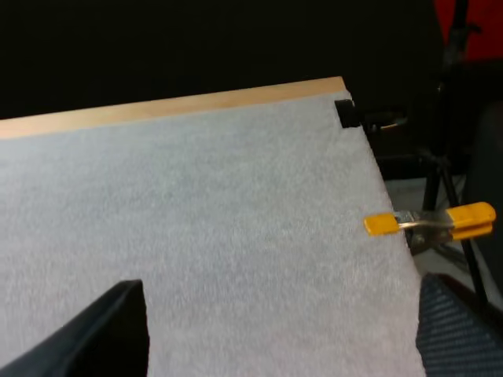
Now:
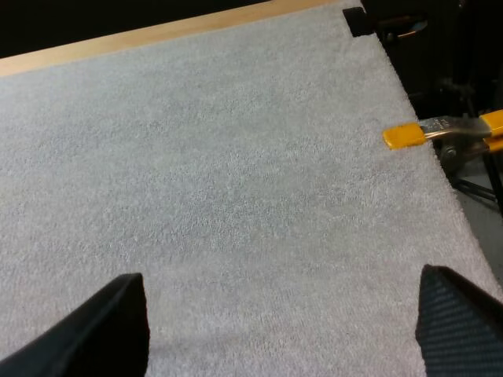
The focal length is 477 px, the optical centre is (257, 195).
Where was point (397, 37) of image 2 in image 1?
[380, 128]
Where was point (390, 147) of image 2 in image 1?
[369, 233]
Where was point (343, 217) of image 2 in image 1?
[328, 294]
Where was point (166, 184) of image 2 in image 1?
[177, 252]
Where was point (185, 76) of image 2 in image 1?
[196, 151]
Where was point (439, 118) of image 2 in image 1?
[411, 211]
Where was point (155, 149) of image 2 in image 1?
[168, 219]
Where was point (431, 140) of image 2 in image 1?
[404, 229]
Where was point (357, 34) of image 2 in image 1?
[346, 125]
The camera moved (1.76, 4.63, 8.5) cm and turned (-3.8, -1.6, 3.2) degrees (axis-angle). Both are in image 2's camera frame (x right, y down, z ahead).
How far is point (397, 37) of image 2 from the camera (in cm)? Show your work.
Same point in image 1: (380, 128)
Lens distortion: small
Corrected for the turn = (380, 128) rotated by (3.8, 1.6, -3.2) degrees = (391, 87)
Shift in y = 87 − 37 = 50 px
Pixels from centre = 87 − 195 = -108 px
Depth = (focal length × move down − pixels from centre × move ahead) ÷ shift = (477 × 4.63 − (-108) × 8.5) ÷ 50 = (2208.51 − (-918)) ÷ 50 = 3126.51 ÷ 50 = 62.5 cm
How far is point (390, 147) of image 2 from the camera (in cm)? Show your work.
Same point in image 1: (369, 233)
Lens distortion: small
Corrected for the turn = (369, 233) rotated by (3.8, 1.6, -3.2) degrees = (384, 195)
Shift in y = 195 − 147 = 48 px
Pixels from centre = 195 − 195 = 0 px
Depth = (focal length × move down − pixels from centre × move ahead) ÷ shift = (477 × 4.63 − 0 × 8.5) ÷ 48 = (2208.51 − 0) ÷ 48 = 2208.51 ÷ 48 = 46.0 cm
